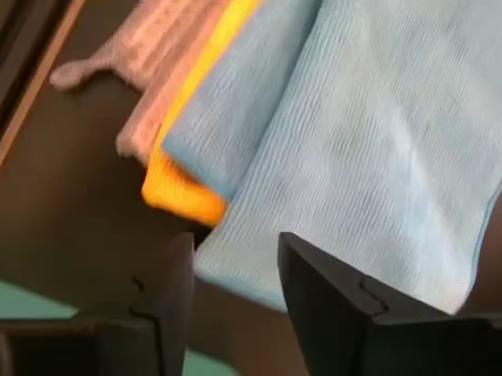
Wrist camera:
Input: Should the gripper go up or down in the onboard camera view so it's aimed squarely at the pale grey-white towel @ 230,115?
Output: Up
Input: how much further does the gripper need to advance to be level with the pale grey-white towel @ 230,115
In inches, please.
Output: 1.6 inches
